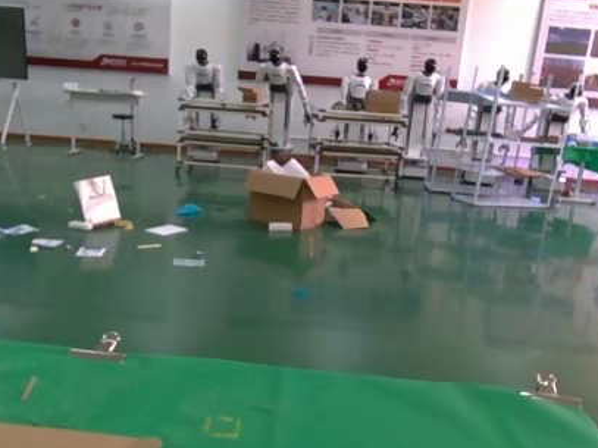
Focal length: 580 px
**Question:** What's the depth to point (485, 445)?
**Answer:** Looks like 61.5 cm.

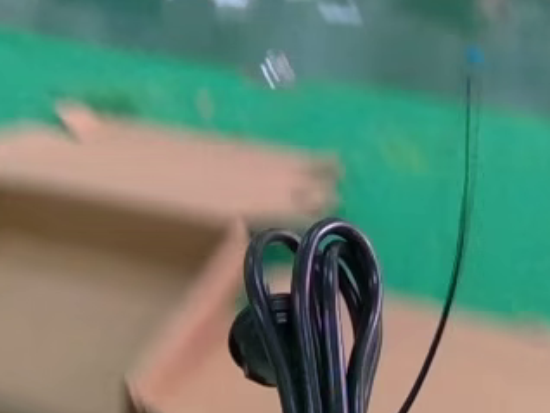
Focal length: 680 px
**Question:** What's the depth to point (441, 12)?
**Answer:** Looks like 378.4 cm.

